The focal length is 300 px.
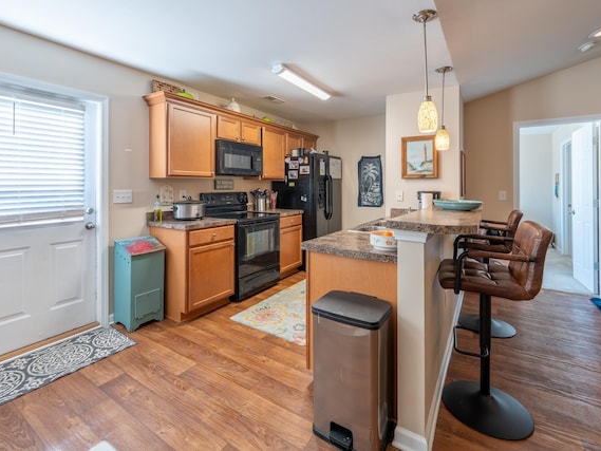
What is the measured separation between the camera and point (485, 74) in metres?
3.30

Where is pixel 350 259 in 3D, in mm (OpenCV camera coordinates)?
(291, 197, 1769)

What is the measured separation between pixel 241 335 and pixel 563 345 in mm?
2633

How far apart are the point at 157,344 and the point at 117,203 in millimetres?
1348

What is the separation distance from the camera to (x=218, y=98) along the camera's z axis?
12.6ft

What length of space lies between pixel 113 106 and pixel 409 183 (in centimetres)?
330

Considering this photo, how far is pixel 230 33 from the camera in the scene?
228cm

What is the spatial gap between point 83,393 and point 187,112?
249 cm

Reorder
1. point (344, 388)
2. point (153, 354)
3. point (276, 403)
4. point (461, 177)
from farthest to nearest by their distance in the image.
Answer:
point (461, 177), point (153, 354), point (276, 403), point (344, 388)

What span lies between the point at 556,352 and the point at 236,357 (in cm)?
246

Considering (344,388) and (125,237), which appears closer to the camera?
(344,388)

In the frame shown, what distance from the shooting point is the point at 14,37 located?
219 cm

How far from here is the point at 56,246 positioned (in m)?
2.54

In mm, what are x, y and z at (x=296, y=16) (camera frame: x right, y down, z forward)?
(-28, -1425, 2064)

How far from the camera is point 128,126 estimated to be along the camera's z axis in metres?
2.88

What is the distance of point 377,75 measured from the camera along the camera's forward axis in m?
3.15

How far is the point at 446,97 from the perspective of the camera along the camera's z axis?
11.5ft

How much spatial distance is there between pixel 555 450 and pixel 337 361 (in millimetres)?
1154

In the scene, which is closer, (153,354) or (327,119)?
(153,354)

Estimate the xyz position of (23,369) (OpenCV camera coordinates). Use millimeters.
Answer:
(-1945, 1010, 2135)

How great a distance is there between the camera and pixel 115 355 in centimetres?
232

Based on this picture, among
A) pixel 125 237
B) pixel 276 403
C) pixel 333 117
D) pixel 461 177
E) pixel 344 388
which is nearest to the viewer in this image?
pixel 344 388
